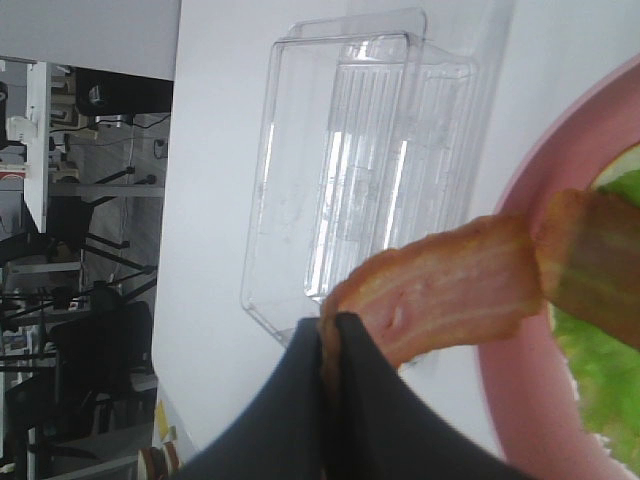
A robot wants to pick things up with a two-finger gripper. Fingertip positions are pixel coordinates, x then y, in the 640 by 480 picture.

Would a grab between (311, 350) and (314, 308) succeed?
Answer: Yes

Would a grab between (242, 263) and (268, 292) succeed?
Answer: No

